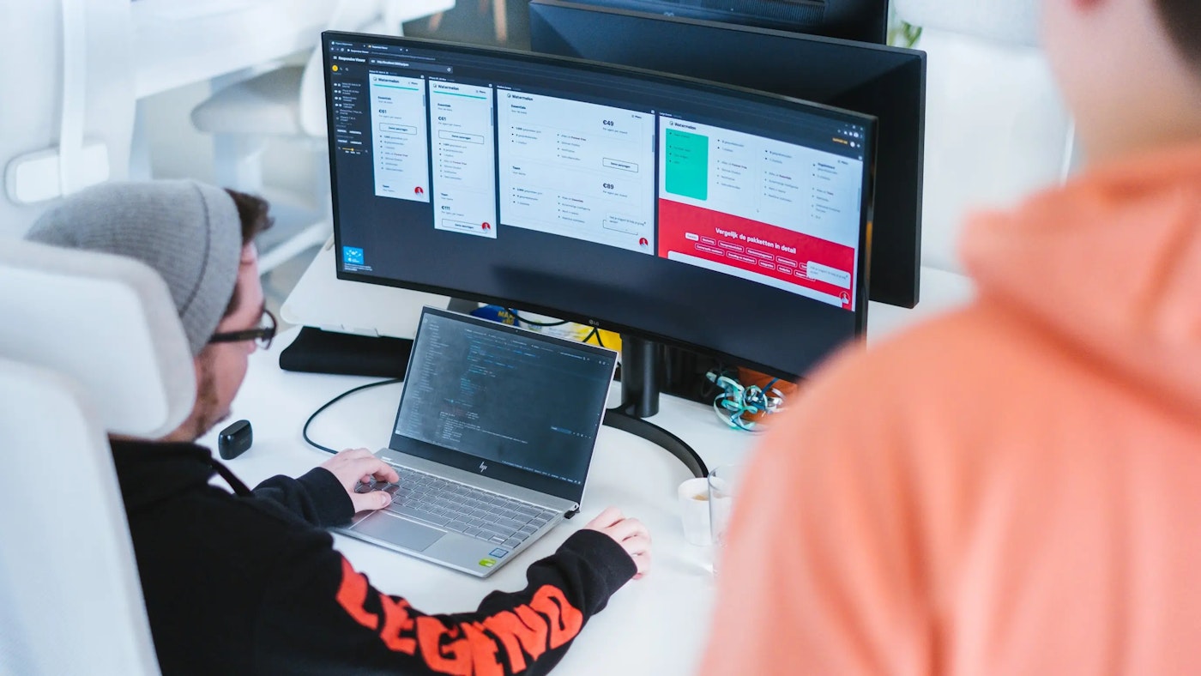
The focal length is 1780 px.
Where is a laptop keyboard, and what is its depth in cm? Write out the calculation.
Location: (462, 508)
Edge pixels: (362, 484), (544, 525)
Size in the image = sqrt((544 - 362)^2 + (525 - 484)^2) = 187 px
Physical size ≈ 25.3 cm
Depth = focal length * physical size / size in the image = 1780 * 25.3 / 187 = 240.8 cm
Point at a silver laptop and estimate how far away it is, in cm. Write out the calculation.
Location: (486, 442)
Edge pixels: (419, 558), (549, 336)
Size in the image = sqrt((549 - 419)^2 + (558 - 336)^2) = 257 px
Physical size ≈ 35.5 cm
Depth = focal length * physical size / size in the image = 1780 * 35.5 / 257 = 245.9 cm
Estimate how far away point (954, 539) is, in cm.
136.4
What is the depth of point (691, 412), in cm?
266.0
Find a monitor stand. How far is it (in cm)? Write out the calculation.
Location: (646, 401)
Edge pixels: (621, 336), (694, 475)
Size in the image = sqrt((694 - 621)^2 + (475 - 336)^2) = 157 px
Physical size ≈ 23.1 cm
Depth = focal length * physical size / size in the image = 1780 * 23.1 / 157 = 261.9 cm
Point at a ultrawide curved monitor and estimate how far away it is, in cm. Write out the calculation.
Location: (600, 196)
Edge pixels: (332, 134), (865, 254)
Size in the image = sqrt((865 - 332)^2 + (254 - 134)^2) = 546 px
Physical size ≈ 75.4 cm
Depth = focal length * physical size / size in the image = 1780 * 75.4 / 546 = 245.8 cm
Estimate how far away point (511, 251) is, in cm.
258.5
